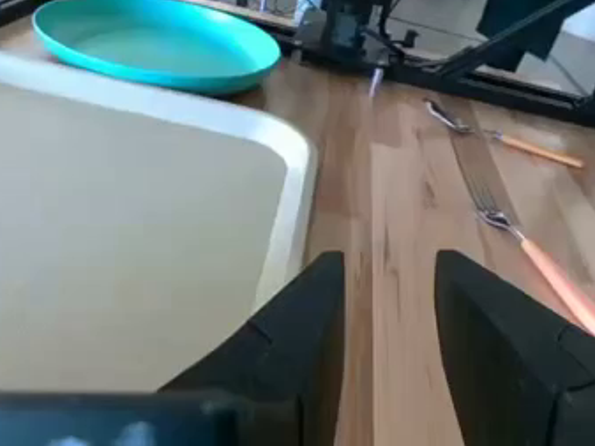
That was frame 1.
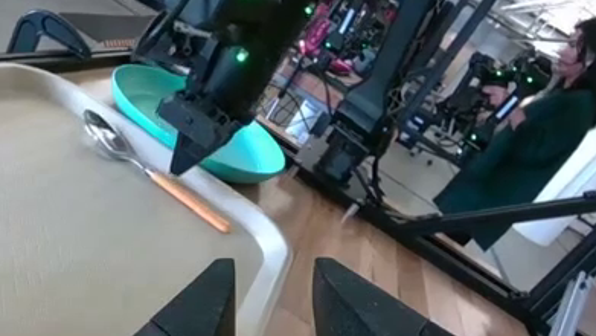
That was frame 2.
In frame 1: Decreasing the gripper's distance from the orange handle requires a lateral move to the right.
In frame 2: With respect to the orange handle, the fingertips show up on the right side of the frame.
